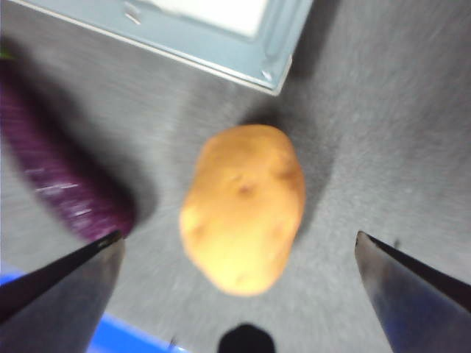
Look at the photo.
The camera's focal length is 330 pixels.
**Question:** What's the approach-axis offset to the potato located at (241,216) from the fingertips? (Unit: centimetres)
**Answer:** Approx. 2.1 centimetres.

